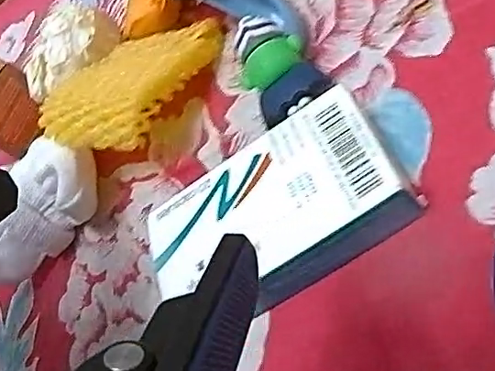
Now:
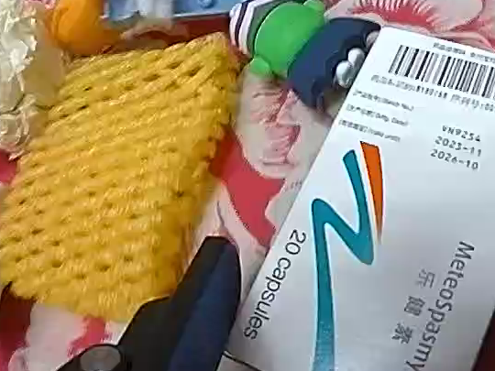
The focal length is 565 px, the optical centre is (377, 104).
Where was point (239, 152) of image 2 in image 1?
[215, 80]
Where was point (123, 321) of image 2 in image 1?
[139, 184]
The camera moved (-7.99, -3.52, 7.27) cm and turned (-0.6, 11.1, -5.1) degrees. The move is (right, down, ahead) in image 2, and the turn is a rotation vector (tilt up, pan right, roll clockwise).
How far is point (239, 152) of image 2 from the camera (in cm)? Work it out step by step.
In image 1: (215, 80)
Lens distortion: too large to triangulate
Depth: about 15.8 cm
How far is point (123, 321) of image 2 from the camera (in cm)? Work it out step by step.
In image 1: (139, 184)
Lens distortion: too large to triangulate
Depth: about 12.7 cm
